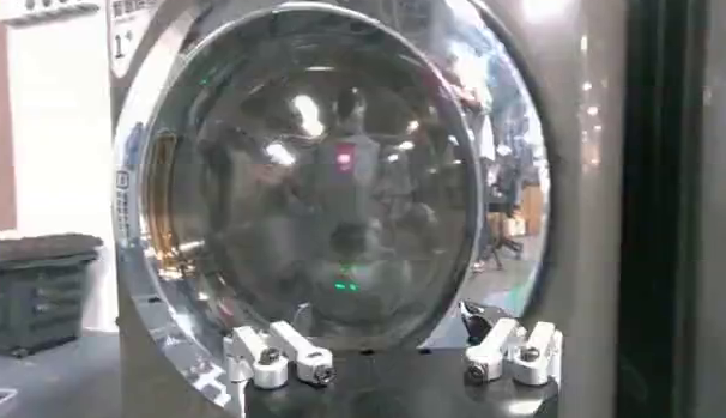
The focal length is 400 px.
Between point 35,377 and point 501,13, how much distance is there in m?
1.68

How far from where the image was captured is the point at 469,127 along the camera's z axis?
40.9 centimetres

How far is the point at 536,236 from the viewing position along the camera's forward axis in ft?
1.32

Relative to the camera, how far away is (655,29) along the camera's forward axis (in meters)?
0.40

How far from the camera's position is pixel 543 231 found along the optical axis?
403mm

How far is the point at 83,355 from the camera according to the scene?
58.99 inches

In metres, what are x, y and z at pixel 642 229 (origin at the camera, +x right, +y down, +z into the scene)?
(0.296, 0.022, 0.411)

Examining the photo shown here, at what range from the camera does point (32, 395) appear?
3.827ft

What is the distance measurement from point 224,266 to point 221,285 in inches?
1.08

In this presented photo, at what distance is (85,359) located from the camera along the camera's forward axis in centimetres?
144.2

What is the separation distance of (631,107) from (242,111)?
0.46 meters

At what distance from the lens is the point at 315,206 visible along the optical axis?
0.52m

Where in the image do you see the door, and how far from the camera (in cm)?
[330,170], 50.6 cm

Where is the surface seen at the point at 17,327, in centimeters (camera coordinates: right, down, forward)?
(-129.4, 44.4, 148.2)

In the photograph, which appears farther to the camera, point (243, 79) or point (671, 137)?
point (243, 79)

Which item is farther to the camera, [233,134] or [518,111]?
[233,134]

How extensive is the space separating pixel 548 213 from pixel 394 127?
0.20 metres

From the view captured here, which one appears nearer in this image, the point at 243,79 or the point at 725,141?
the point at 725,141
